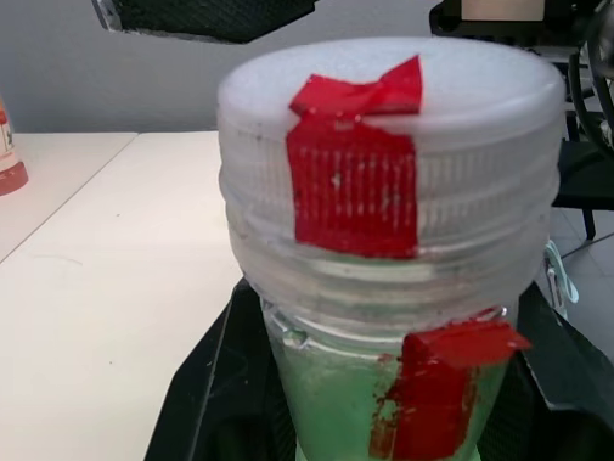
The point at 220,343 has a depth from the camera of 6.6 cm.
The point at 220,343 lies at a distance from the point at 32,224 of about 43.7 cm.
Taking depth into account, the point at 501,308 and the point at 339,454 are 2.9 cm apart.
The point at 235,294 is at a depth of 7.3 cm.
The estimated depth of the point at 501,308 from the camera is 5.9 cm.
Comparing how far the point at 32,224 and the point at 339,454 are from the camera, the nearer is the point at 339,454.
The depth of the point at 450,335 is 5.5 cm.
